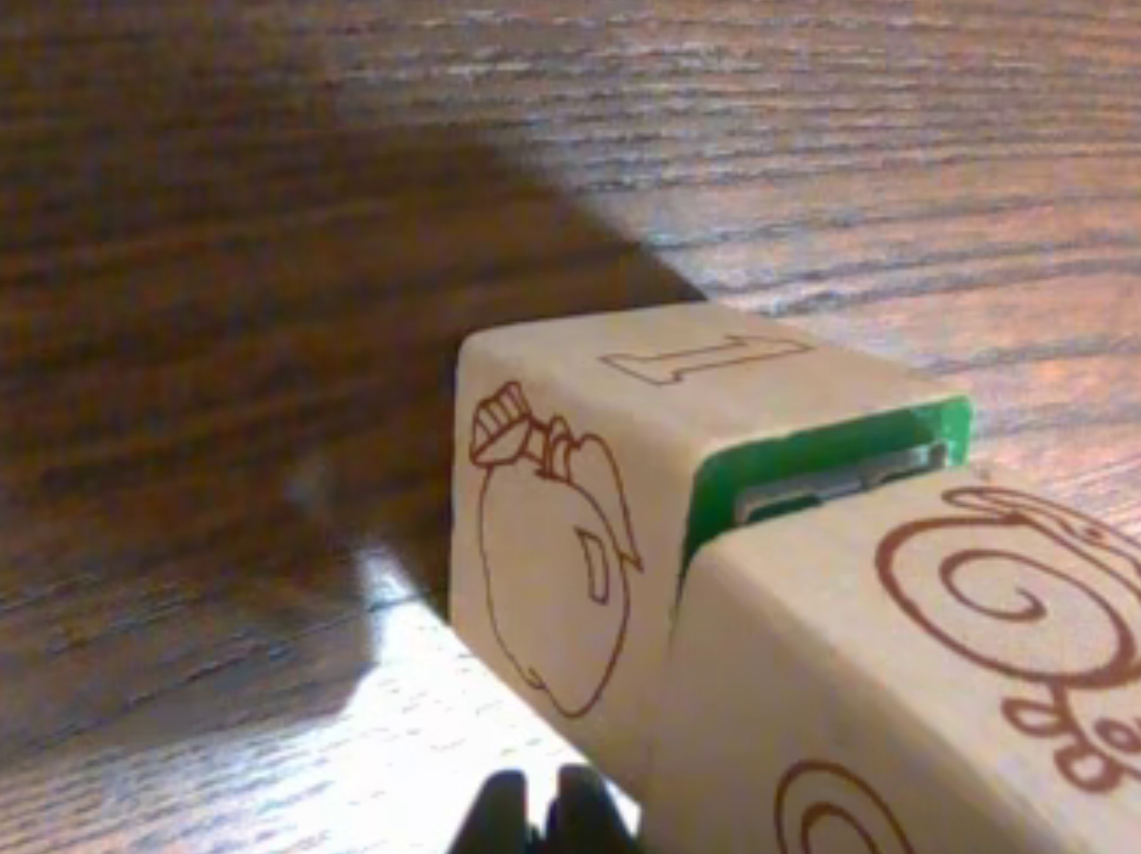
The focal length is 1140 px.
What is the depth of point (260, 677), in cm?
9.5
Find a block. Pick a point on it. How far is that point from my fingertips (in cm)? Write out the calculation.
Where the fingertips would meet: at (540, 828), depth: about 9.5 cm
Block: at (670, 421), depth: about 7.9 cm
Ahead = object depth - fingertip depth = 7.9 - 9.5 = -1.6 cm
Right of the fingertips: about 0.9 cm
Down from the fingertips: about -3.4 cm
Total distance = sqrt(ahead^2 + right^2 + down^2) = sqrt((-1.6)^2 + 0.9^2 + (-3.4)^2) = 3.9 cm
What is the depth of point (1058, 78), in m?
0.130
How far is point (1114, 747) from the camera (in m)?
0.062
